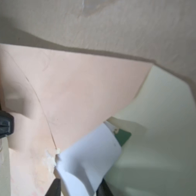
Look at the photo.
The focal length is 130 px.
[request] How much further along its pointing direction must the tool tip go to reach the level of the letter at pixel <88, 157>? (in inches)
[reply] 0.3 inches
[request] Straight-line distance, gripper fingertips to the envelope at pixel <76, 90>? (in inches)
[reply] 2.6 inches
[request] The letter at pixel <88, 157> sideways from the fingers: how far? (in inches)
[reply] Right 0.3 inches
